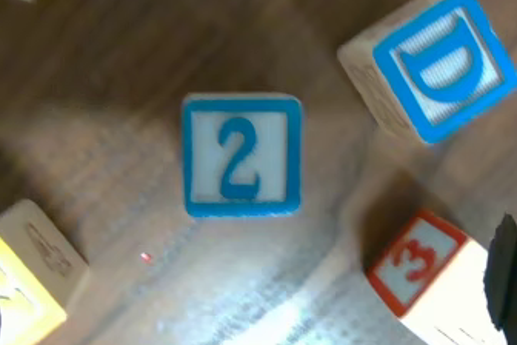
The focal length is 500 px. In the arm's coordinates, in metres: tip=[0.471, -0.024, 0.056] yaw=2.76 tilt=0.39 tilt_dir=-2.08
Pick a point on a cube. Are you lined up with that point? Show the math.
Cube: pixel (242, 127)
Where the gripper would land: (221, 223)
Error right in the image ≈ 0.004 m
Error up in the image ≈ 0.032 m
Image right, in the arm's axes = (cos(yaw), sin(yaw)) = (cos(2.76), sin(2.76)) = (-0.928, 0.372)
Image up, in the arm's axes = (-sin(yaw), cos(yaw)) = (-0.372, -0.928)
Move = error right * image right + error up * image up = 0.004 * (-0.928, 0.372) + 0.032 * (-0.372, -0.928) = (-0.016, -0.028) m
New position = tip + move = (0.471, -0.024) + (-0.016, -0.028) = (0.455, -0.052) m
Distance to move = sqrt((-0.016)^2 + (-0.028)^2) = 0.032 m
Lined up (within 0.02 m)? 0.032 >= 0.02, so no
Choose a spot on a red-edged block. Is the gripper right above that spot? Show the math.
Red-edged block: pixel (426, 273)
Where the gripper would land: (221, 223)
Error right in the image ≈ 0.057 m
Error up in the image ≈ -0.008 m
Image right, in the arm's axes = (cos(yaw), sin(yaw)) = (cos(2.76), sin(2.76)) = (-0.928, 0.372)
Image up, in the arm's axes = (-sin(yaw), cos(yaw)) = (-0.372, -0.928)
Move = error right * image right + error up * image up = 0.057 * (-0.928, 0.372) + (-0.008) * (-0.372, -0.928) = (-0.050, 0.029) m
New position = tip + move = (0.471, -0.024) + (-0.050, 0.029) = (0.421, 0.005) m
Distance to move = sqrt((-0.050)^2 + 0.029^2) = 0.058 m
Lined up (within 0.02 m)? 0.058 >= 0.02, so no
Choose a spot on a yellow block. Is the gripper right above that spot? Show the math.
Yellow block: pixel (33, 314)
Where the gripper would land: (221, 223)
Error right in the image ≈ -0.048 m
Error up in the image ≈ -0.016 m
Image right, in the arm's axes = (cos(yaw), sin(yaw)) = (cos(2.76), sin(2.76)) = (-0.928, 0.372)
Image up, in the arm's axes = (-sin(yaw), cos(yaw)) = (-0.372, -0.928)
Move = error right * image right + error up * image up = -0.048 * (-0.928, 0.372) + (-0.016) * (-0.372, -0.928) = (0.050, -0.003) m
New position = tip + move = (0.471, -0.024) + (0.050, -0.003) = (0.521, -0.027) m
Distance to move = sqrt(0.050^2 + (-0.003)^2) = 0.050 m
Lined up (within 0.02 m)? 0.050 >= 0.02, so no
